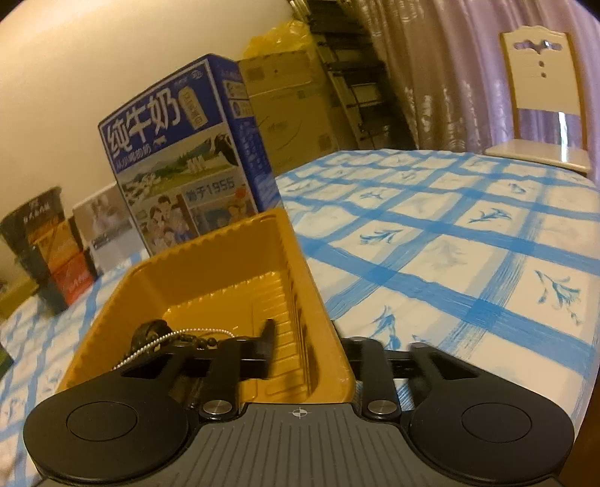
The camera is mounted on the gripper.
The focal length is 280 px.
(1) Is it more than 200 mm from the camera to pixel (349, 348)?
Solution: No
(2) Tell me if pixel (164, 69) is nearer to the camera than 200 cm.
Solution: Yes
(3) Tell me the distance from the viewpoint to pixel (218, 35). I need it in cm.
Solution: 98.4 cm
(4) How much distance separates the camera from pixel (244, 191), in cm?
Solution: 33.4 cm
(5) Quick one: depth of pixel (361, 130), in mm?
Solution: 1328 mm
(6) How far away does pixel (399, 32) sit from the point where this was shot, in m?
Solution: 1.102 m
